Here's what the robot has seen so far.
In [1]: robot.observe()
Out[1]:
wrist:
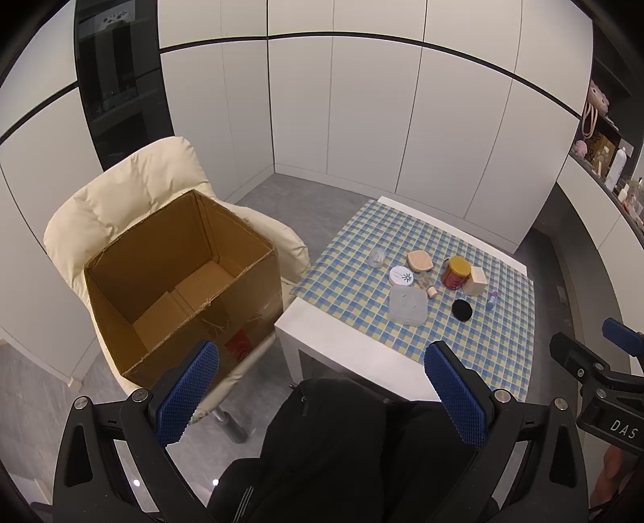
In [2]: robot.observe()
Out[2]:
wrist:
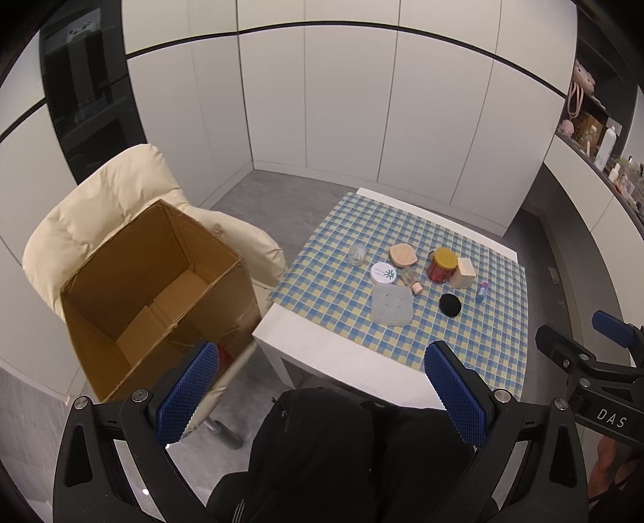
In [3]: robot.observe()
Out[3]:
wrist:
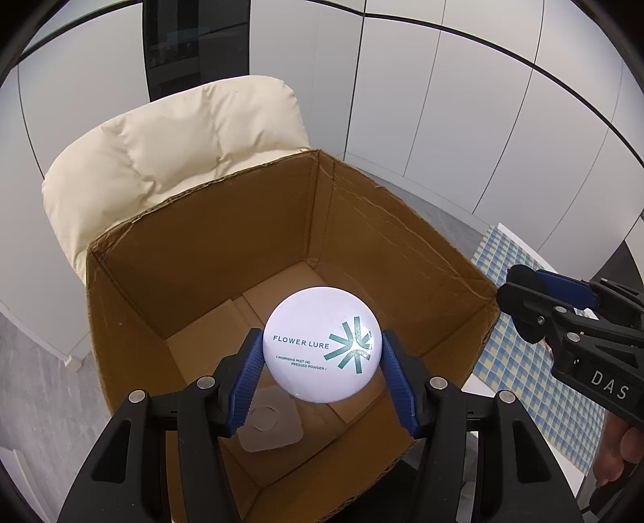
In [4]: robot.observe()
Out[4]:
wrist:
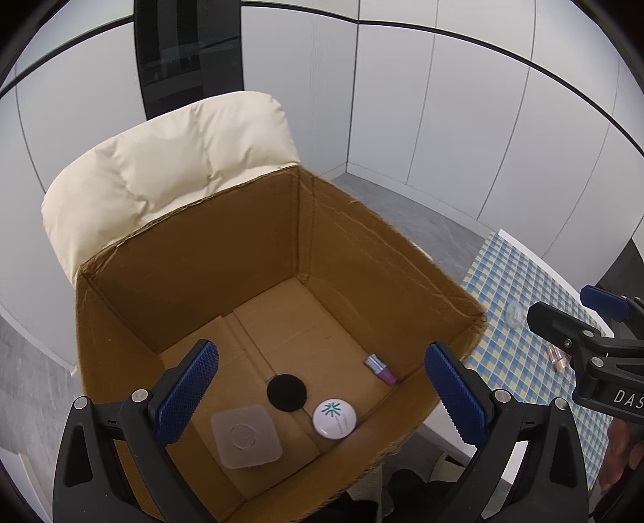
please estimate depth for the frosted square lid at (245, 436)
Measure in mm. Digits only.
245
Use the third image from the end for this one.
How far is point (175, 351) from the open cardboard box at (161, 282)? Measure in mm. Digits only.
311
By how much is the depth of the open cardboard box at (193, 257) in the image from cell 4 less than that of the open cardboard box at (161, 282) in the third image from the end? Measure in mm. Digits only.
238
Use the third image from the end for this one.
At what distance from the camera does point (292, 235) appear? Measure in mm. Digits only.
1243
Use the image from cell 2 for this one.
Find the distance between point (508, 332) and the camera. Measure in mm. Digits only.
430
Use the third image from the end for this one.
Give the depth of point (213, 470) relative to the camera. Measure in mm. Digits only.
589
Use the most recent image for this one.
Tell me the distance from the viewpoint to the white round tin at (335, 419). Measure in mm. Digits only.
275
